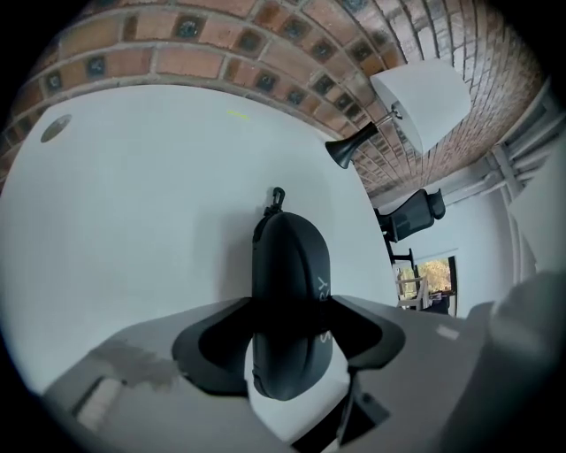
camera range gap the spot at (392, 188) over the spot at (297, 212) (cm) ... 99.0
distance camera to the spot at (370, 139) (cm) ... 40.9
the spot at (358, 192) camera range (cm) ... 34.6
